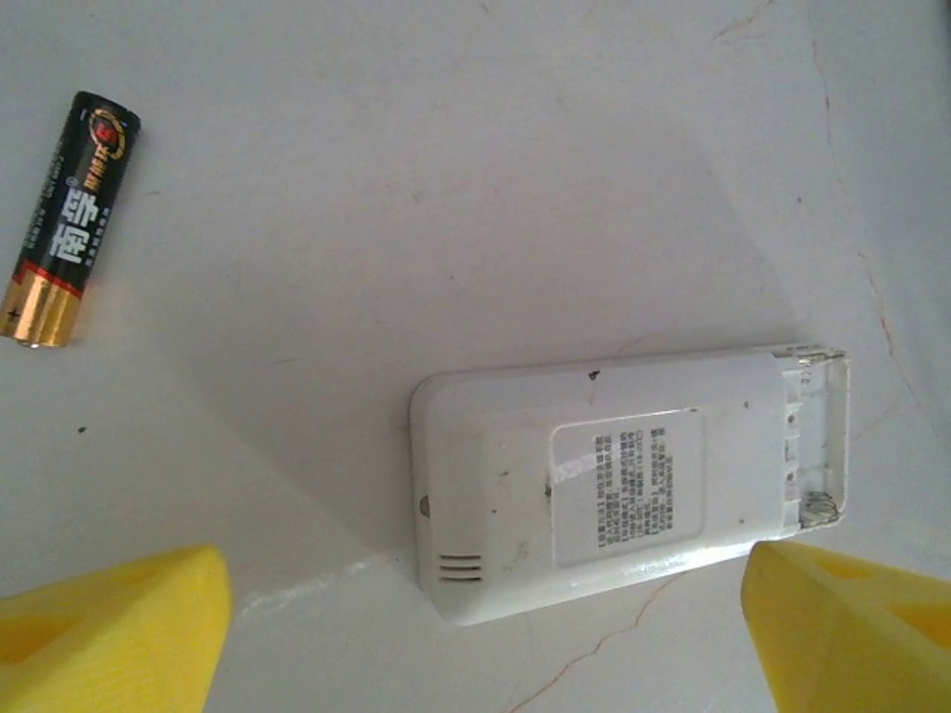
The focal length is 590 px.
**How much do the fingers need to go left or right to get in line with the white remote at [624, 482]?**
Right: 3.1 cm

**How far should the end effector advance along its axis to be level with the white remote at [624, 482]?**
3.6 cm

